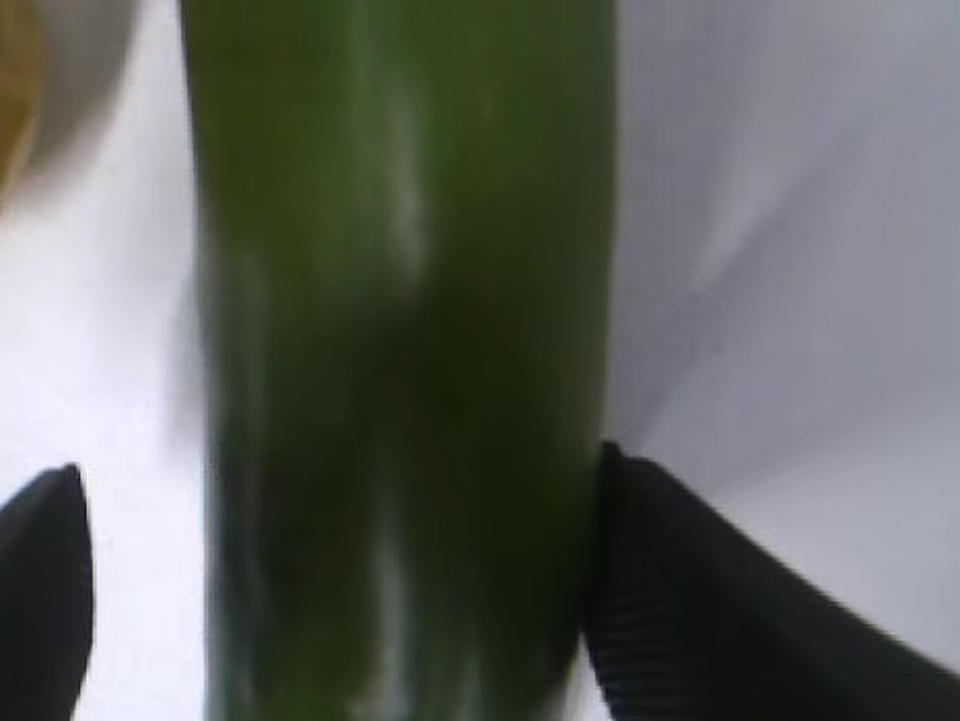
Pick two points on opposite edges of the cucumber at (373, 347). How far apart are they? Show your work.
Physical span ≈ 4.0 cm
Opposite edges: (209, 350), (604, 344)
Span in the image = √((604 - 209)² + (350 - 344)²) = 395 px
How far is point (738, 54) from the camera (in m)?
0.11
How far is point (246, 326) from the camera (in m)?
0.10
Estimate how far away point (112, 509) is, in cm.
15.0
